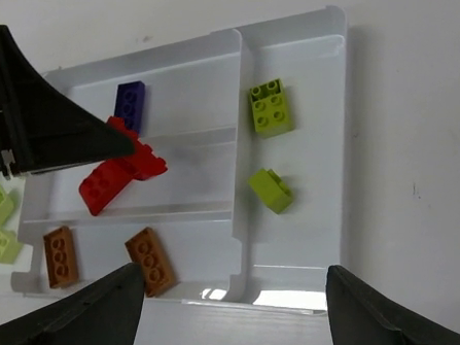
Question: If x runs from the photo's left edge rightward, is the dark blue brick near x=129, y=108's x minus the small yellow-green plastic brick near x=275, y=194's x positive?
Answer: no

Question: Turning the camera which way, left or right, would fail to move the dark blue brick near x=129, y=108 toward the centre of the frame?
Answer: right

